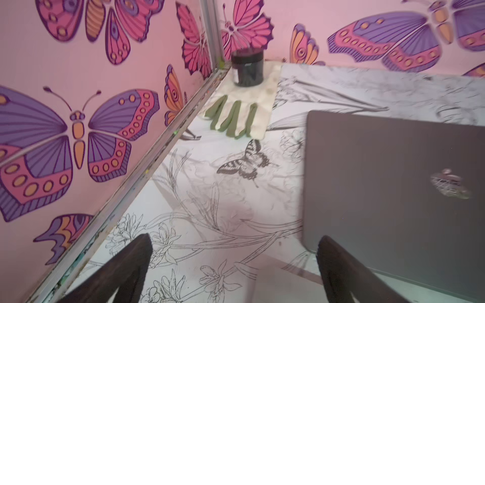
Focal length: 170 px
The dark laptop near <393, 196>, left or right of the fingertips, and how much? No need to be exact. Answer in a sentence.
My estimate is 18 centimetres right.
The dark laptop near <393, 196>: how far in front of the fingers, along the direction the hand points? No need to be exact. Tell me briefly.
Roughly 9 centimetres ahead of the tips.
